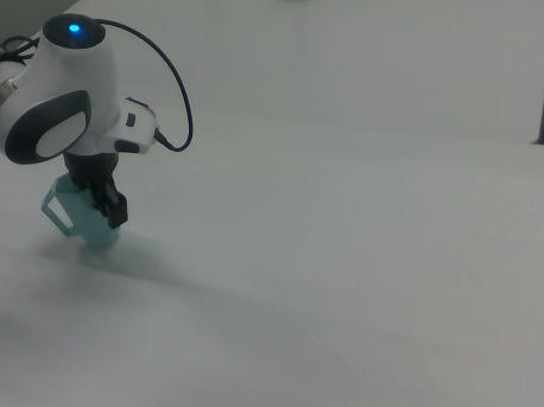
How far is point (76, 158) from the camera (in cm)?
92.6
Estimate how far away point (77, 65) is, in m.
0.789
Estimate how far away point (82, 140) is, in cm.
88.5
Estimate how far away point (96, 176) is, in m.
0.955
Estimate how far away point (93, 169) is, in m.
0.941
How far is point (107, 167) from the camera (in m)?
0.952
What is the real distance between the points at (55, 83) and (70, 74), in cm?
2.0
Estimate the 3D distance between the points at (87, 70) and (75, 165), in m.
0.182
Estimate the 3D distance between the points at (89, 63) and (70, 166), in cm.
20.1
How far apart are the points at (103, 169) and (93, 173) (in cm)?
1.5
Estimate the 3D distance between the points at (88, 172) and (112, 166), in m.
0.034
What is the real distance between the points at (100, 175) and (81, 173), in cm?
2.5
